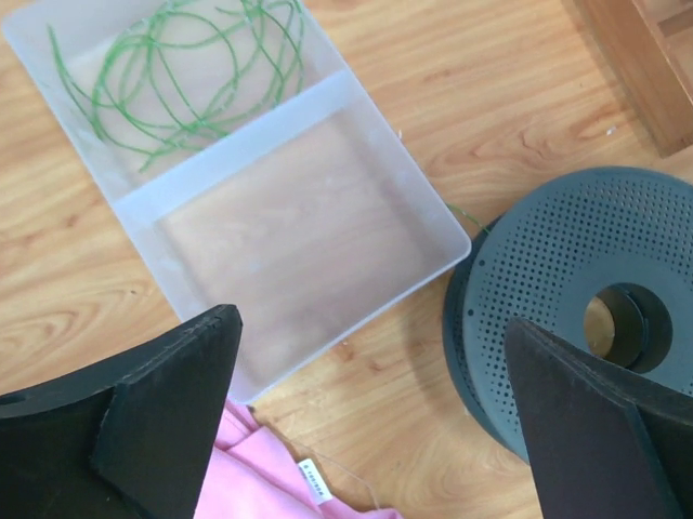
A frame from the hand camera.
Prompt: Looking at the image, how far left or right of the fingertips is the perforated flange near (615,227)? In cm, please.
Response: Right 14.5 cm.

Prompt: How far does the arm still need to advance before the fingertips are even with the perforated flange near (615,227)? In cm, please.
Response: 11.9 cm.

